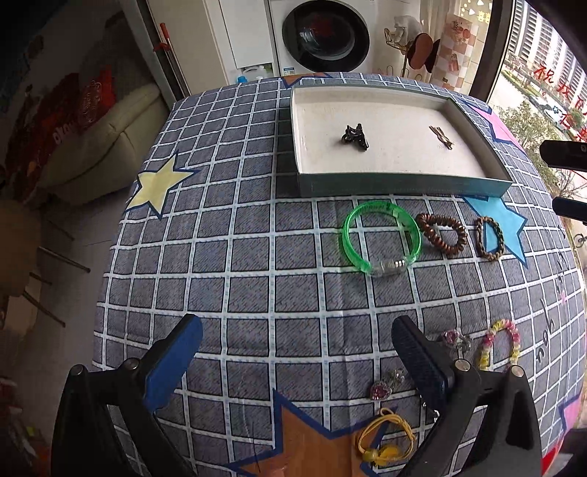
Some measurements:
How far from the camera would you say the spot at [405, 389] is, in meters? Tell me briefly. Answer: Maybe 0.148 m.
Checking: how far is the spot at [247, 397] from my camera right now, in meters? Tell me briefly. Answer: The spot at [247, 397] sits about 0.158 m away.
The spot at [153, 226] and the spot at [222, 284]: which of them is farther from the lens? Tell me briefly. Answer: It's the spot at [153, 226].
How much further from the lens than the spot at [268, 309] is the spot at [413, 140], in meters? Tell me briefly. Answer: The spot at [413, 140] sits 0.068 m further back.
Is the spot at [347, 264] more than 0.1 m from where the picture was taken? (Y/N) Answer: Y
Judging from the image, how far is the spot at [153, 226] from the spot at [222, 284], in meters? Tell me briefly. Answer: I'd say 0.131 m.
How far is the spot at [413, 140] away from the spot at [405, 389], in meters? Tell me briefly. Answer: Close to 0.298 m.
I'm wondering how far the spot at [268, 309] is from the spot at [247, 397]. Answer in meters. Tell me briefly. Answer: 0.080 m or so.
